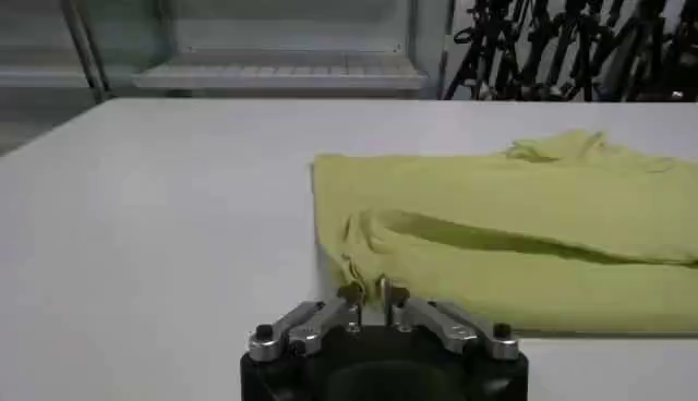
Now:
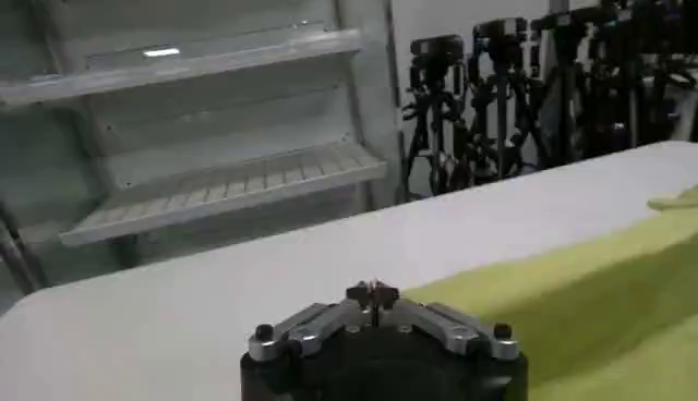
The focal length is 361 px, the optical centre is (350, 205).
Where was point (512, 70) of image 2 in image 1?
[585, 12]
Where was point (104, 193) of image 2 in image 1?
[168, 52]
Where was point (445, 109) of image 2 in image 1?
[501, 38]
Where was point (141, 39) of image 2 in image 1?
out of view
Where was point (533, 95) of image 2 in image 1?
[602, 46]
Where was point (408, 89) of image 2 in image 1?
[469, 11]
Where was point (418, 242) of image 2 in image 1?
[421, 125]
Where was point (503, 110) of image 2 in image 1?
[561, 54]
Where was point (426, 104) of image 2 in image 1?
[484, 30]
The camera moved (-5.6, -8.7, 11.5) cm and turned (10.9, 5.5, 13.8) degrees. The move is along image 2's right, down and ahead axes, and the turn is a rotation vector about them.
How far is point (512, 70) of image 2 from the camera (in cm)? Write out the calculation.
In image 1: (585, 12)
Lens distortion: small
Corrected for the turn = (585, 12) rotated by (-10.9, -5.5, -13.8) degrees = (484, 60)
Disparity in x = 484 - 512 = -28 px
Pixels from centre = 484 - 350 = 134 px
Depth = (focal length * move right - pixels from centre * move ahead) / disparity = (361 * (-5.6) - 134 * 11.5) / (-28) = (-2021.6 - 1541) / (-28) = -3562.6 / (-28) = 127.2 cm
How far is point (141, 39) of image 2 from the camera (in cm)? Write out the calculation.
In image 1: out of view, so can't triangulate
Depth ~ 117.1 cm
